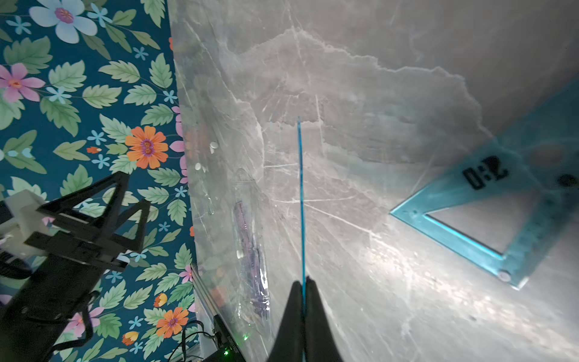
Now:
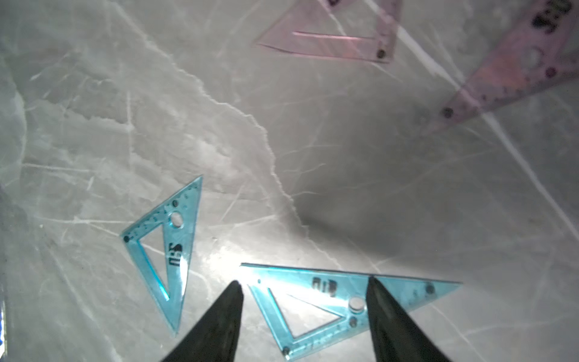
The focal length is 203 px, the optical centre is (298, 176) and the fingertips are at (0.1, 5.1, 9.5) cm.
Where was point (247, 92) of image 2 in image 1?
[429, 45]
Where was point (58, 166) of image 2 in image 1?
[280, 164]
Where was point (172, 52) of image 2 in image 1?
[346, 44]
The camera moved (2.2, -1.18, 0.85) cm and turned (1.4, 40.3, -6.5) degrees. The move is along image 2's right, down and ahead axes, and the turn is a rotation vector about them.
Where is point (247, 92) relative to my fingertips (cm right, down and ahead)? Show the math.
In image 1: (429, 45)
Lens distortion: small
With the camera's turn undone = (429, 45) rotated by (-1.4, -40.3, 6.5) degrees = (282, 79)
Disparity in x = 282 - 247 = 35 px
Pixels from centre = 282 - 298 = -16 px
Depth = (focal length * move right - pixels from centre * move ahead) / disparity = (203 * 2.2 - (-16) * 0.85) / 35 = (446.6 - (-13.6)) / 35 = 460.2 / 35 = 13.1 cm
Right of the camera: about -3.3 cm
Down from the camera: about -5.1 cm
Offset = (right, down, depth) - fingertips = (-3.3, -5.1, 13.1) - (0.1, 5.1, 9.5) = (-3.4, -10.2, 3.6) cm
If I closed now, would that point be between the fingertips? no
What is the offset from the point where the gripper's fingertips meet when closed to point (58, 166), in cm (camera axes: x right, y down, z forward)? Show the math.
In image 1: (280, 164)
Lens distortion: small, but non-square pixels can throw off triangulation
Estimated depth: about 15.4 cm
Right of the camera: about -18.3 cm
Down from the camera: about -0.6 cm
Offset = (right, down, depth) - fingertips = (-18.3, -0.6, 15.4) - (0.1, 5.1, 9.5) = (-18.4, -5.7, 5.9) cm
If I closed now, would that point be between the fingertips? no
